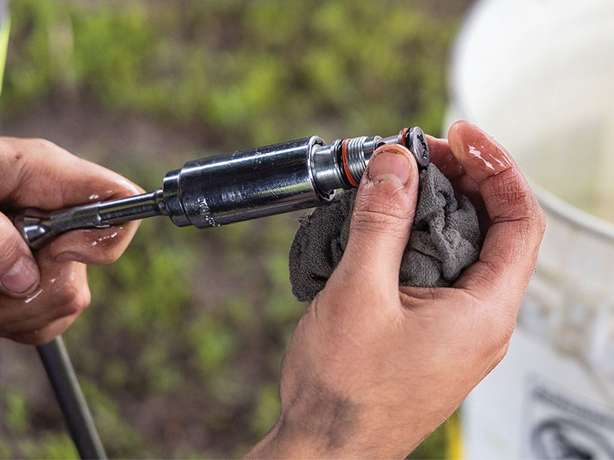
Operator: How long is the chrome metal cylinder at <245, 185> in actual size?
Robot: I'd say 6.3cm.
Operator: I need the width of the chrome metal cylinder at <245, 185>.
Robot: Somewhere near 2.9cm.
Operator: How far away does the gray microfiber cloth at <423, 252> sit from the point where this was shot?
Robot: Estimated at 47.2cm.
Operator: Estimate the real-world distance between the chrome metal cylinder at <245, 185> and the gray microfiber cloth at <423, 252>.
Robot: Straight line: 7.9cm.
